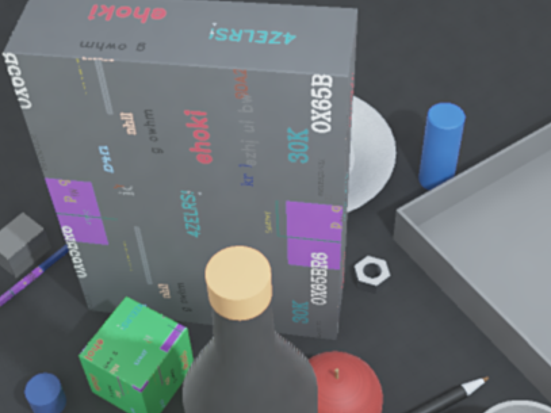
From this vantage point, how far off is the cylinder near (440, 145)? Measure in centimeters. 79.4 cm
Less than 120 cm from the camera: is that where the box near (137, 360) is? Yes
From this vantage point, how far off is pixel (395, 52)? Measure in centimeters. 96.2 cm
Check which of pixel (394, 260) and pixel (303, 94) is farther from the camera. Pixel (394, 260)
